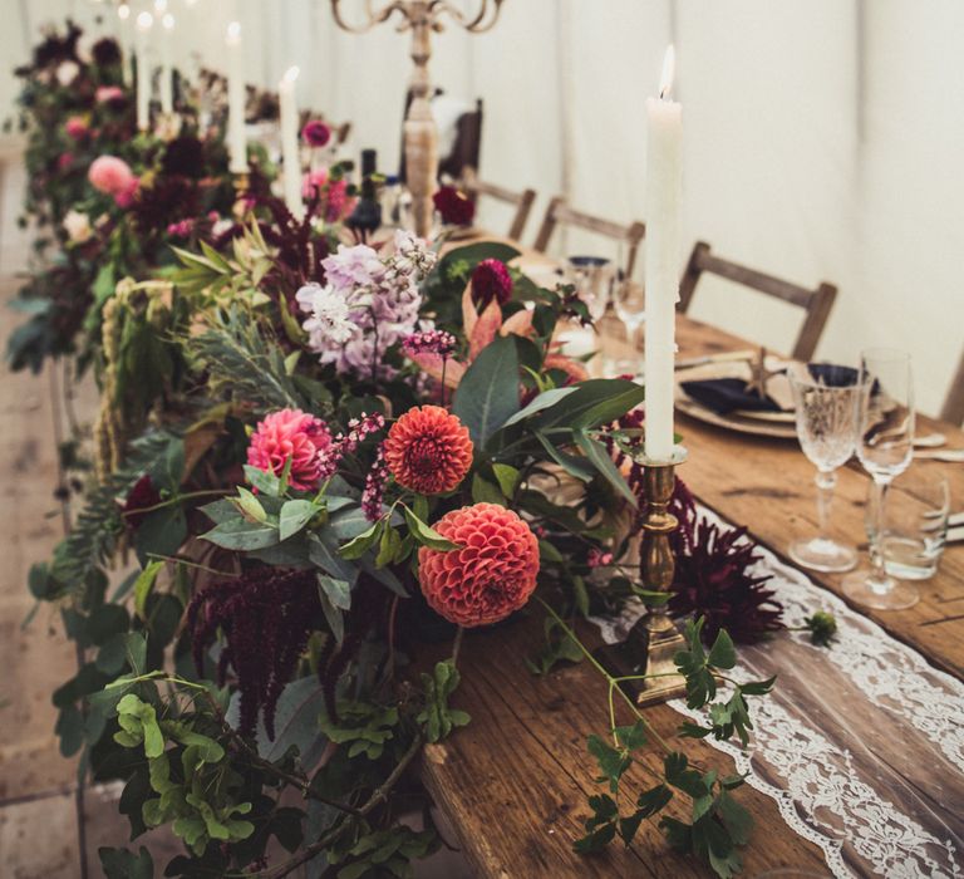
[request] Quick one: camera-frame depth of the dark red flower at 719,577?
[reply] Around 112.1 centimeters.
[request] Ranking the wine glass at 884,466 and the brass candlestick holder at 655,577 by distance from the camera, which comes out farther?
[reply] The wine glass.
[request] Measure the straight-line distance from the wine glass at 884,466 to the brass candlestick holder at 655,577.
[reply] Around 28.0 centimeters.
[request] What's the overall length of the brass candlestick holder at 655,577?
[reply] Around 16.7 centimeters.
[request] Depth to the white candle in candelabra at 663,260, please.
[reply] Around 92.4 centimeters.
